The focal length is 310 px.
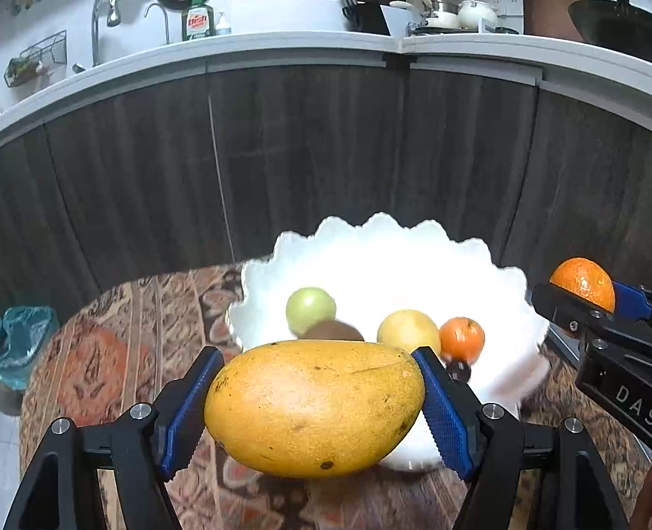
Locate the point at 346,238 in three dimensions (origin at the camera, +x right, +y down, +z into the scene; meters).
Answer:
(0.024, -0.031, 0.355)

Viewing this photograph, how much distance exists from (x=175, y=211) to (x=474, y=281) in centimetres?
61.8

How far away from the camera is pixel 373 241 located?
35.8 centimetres

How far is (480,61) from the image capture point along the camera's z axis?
1.260ft

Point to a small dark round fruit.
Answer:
(459, 371)

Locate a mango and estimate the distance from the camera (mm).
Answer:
(315, 407), 78 mm

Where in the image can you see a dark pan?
(632, 33)

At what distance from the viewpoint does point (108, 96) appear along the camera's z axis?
0.435m

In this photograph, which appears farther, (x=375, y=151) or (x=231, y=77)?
(x=375, y=151)

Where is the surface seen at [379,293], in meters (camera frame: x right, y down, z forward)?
(0.059, 0.032, 0.337)

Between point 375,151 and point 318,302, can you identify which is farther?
point 375,151

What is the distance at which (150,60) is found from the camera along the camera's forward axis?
41.8 cm

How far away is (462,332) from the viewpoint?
244mm

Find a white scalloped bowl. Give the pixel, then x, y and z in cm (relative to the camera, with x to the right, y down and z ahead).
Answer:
[494, 271], at (18.1, 0.6, 29.3)

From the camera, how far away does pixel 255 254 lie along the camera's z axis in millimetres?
763

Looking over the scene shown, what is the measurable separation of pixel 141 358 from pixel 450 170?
1.943 ft

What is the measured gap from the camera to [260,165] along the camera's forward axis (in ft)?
2.102

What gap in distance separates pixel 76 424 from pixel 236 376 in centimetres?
25.4

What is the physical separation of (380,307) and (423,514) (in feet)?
0.701

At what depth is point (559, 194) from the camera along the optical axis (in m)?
0.328

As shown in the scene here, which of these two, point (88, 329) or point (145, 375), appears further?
point (88, 329)
